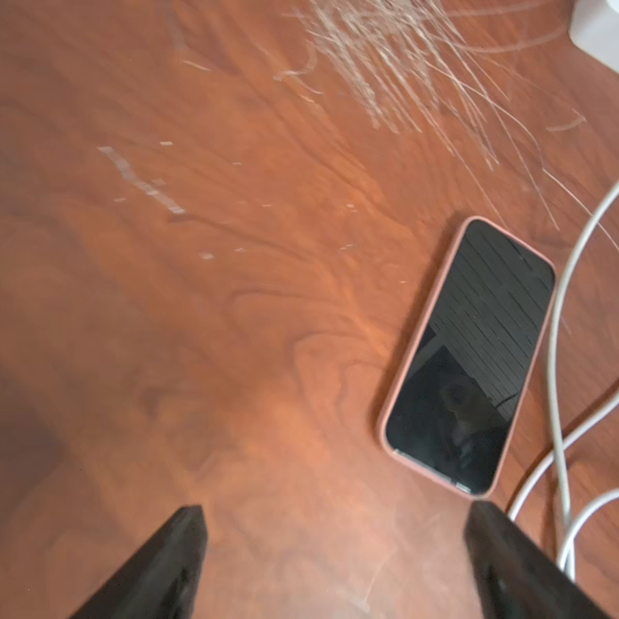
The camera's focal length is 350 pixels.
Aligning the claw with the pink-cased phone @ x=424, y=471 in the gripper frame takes 47 mm right and 71 mm down.
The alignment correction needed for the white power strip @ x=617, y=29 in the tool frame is 219 mm right and 154 mm up.
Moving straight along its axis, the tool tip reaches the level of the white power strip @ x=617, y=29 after 277 mm.
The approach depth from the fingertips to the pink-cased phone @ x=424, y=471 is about 74 mm.
